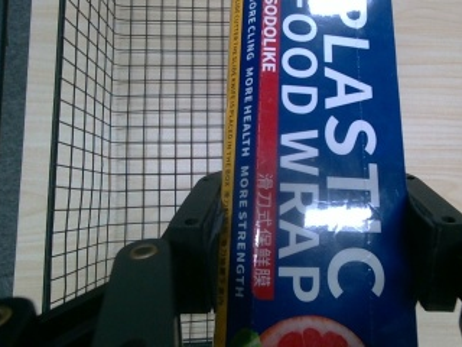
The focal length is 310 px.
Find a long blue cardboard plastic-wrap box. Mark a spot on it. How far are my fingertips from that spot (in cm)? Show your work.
Where the fingertips would meet: at (302, 194), depth ≈ 11.4 cm
Long blue cardboard plastic-wrap box: at (315, 291), depth ≈ 8.0 cm
Forward = object depth - fingertip depth = 8.0 - 11.4 = -3.4 cm
Right of the fingertips ≈ 0.0 cm
Down from the fingertips ≈ 2.3 cm
Straight-line distance = √(forward² + right² + down²) = √((-3.4)² + 0.0² + 2.3²) = 4.1 cm
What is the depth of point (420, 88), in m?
0.280
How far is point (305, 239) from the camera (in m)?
0.082
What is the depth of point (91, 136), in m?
0.251
